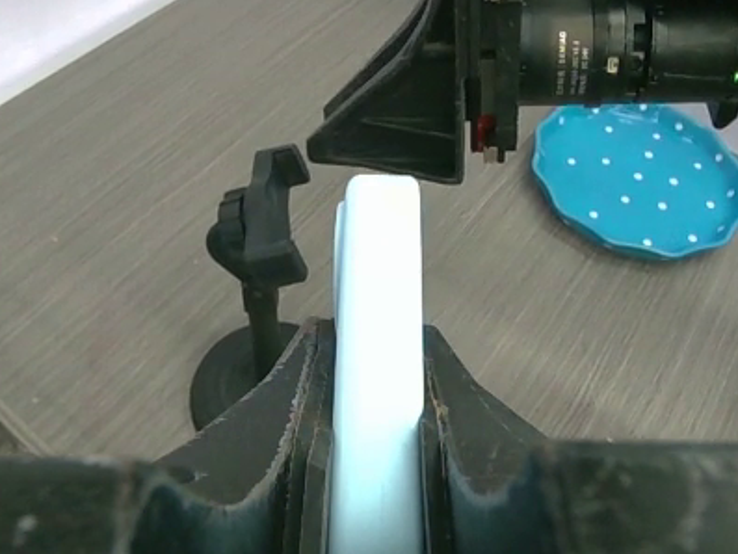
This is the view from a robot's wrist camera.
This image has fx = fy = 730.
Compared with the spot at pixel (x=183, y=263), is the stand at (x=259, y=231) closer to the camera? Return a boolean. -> True
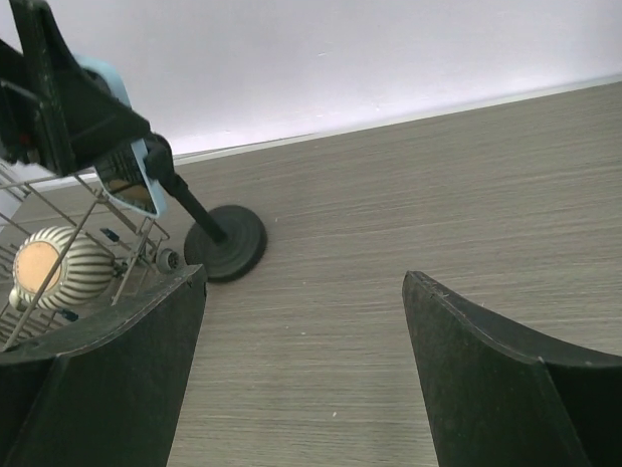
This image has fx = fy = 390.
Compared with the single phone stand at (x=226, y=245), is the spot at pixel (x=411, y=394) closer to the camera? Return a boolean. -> True
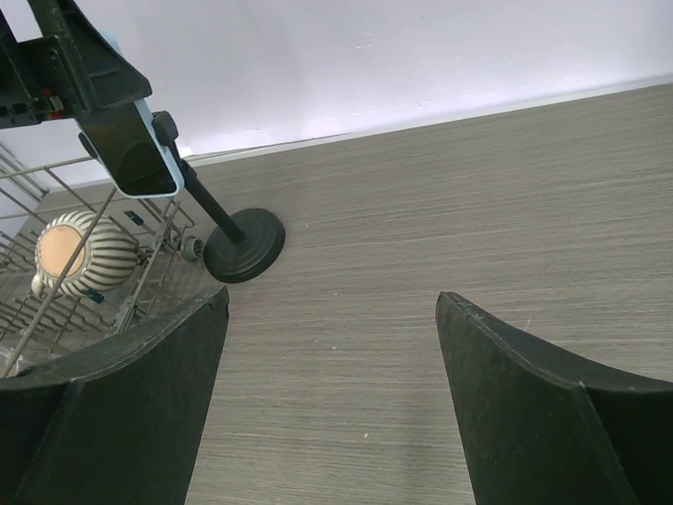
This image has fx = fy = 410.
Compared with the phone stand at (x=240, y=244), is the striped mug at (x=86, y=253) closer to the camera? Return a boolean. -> True
